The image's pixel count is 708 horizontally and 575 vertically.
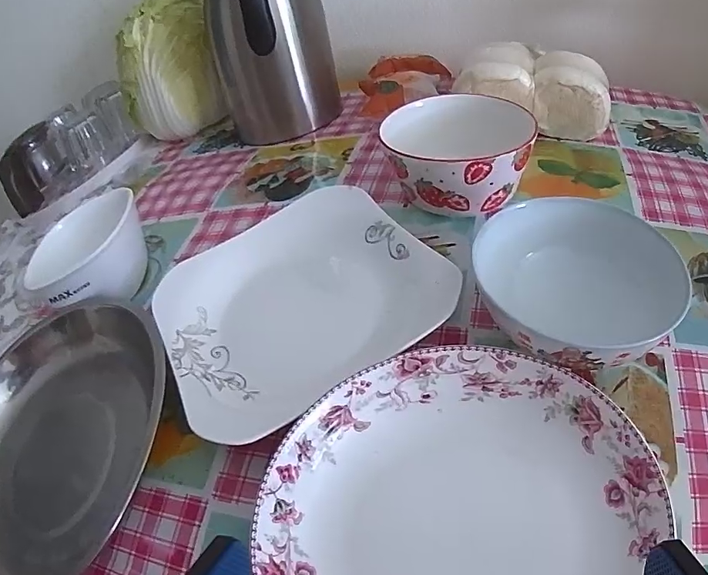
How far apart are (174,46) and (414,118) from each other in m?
0.318

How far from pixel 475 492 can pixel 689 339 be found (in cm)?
16.6

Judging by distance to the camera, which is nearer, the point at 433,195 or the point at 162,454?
the point at 162,454

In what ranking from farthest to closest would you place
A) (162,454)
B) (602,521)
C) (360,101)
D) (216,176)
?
(360,101), (216,176), (162,454), (602,521)

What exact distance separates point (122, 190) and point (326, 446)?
0.303 metres

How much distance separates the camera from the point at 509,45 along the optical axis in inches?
17.12

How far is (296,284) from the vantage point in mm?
319

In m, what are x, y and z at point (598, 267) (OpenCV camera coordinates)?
(0.138, -0.017, 0.248)

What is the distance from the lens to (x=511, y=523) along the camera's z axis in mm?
181

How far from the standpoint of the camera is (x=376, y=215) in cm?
32.4

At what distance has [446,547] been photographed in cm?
18.0

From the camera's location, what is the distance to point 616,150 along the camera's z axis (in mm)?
389

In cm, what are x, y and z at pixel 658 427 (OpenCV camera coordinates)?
(15.6, 6.7, 19.9)

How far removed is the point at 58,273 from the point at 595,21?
2.132ft

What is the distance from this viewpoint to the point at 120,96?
59.6 cm

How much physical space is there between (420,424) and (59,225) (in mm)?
374

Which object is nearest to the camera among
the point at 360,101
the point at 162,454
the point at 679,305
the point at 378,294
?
the point at 679,305

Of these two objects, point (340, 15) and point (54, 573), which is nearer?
point (54, 573)

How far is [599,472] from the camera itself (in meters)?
0.182

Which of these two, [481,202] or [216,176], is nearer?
[481,202]

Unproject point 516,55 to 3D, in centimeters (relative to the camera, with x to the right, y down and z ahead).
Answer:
(14.7, -24.5, 42.1)

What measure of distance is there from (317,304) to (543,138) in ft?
0.920

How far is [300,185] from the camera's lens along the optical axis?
1.373 ft
